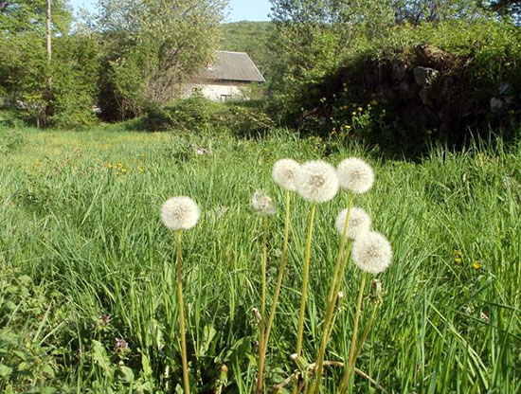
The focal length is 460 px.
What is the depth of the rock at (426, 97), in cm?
662.1
